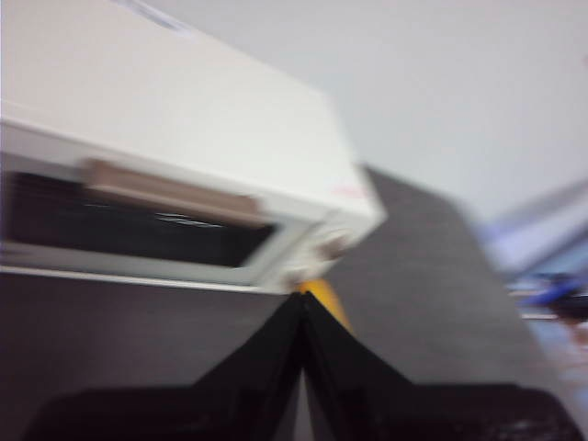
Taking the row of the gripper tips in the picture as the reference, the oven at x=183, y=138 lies above it.
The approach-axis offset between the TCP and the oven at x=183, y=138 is 22.2 cm.
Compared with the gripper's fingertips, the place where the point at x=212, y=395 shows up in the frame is lower.
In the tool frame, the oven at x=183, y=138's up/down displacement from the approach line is 1.8 cm up.
